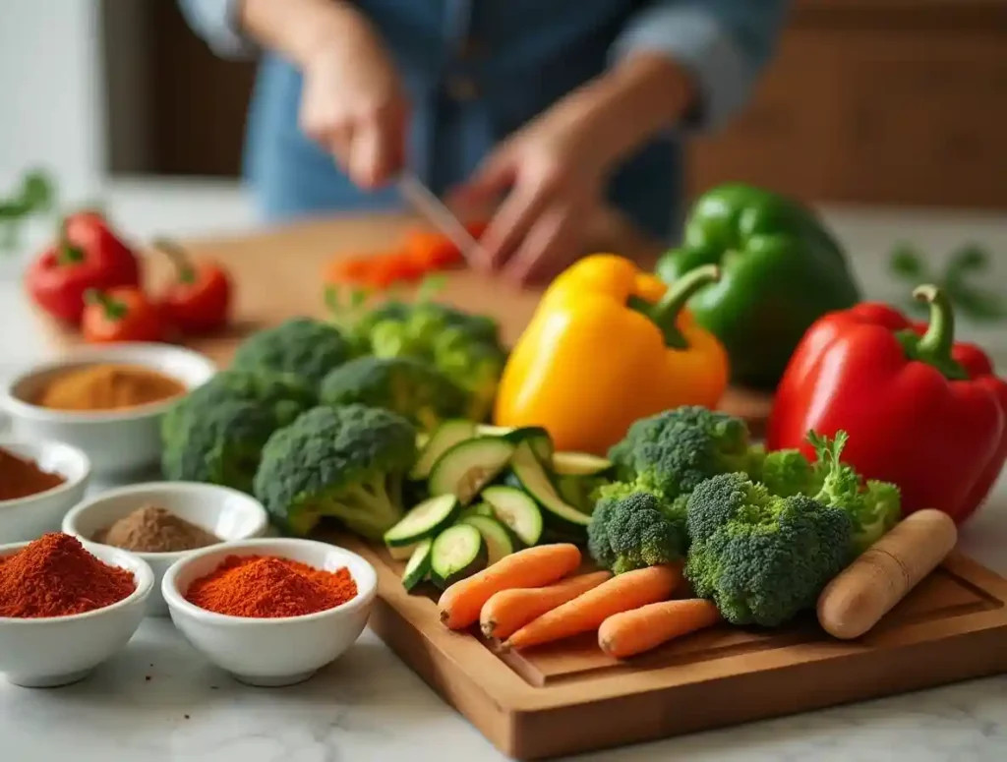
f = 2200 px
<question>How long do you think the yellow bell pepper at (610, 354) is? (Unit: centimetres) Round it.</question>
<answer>Around 12 cm, longest side.</answer>
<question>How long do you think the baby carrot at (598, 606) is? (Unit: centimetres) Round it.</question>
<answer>Around 7 cm, longest side.</answer>
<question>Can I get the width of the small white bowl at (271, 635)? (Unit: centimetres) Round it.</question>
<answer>7 cm or so.</answer>
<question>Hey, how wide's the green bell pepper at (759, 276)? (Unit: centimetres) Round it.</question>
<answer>Close to 8 cm.</answer>
